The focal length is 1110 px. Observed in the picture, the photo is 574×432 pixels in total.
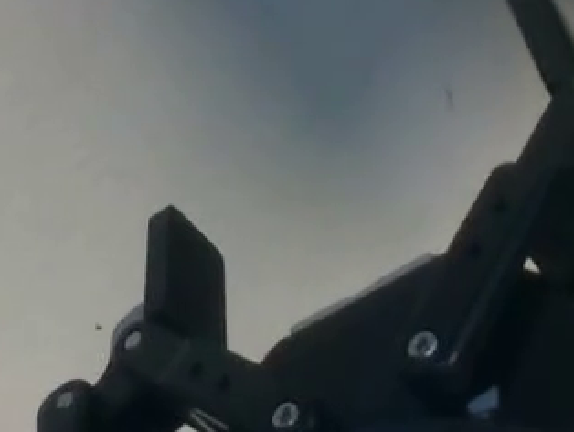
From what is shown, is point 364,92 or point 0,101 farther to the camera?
point 364,92

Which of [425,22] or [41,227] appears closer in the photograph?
[41,227]

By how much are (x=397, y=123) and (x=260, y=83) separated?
0.071 metres

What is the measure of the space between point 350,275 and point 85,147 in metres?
0.146

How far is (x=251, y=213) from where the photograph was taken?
0.515 meters

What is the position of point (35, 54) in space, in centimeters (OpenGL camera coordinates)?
(-10.4, 6.7, -46.0)

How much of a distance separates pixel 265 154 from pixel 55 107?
0.323ft

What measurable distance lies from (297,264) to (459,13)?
0.446ft

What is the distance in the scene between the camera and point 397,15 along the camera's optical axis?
1.672 ft

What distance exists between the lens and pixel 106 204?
19.28 inches

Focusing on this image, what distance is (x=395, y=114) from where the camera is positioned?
524 millimetres

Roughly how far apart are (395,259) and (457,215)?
0.121 feet

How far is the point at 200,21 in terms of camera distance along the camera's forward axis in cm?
48.0

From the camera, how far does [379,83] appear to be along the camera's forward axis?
1.695 feet

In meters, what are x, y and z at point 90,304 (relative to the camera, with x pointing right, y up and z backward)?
(-0.090, -0.040, -0.501)

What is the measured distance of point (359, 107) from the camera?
517 millimetres

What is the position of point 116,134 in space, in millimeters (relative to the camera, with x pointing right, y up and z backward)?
(-74, 36, -482)

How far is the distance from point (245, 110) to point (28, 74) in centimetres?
9.8

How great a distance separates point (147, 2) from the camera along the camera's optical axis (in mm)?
470

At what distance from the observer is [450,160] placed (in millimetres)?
541
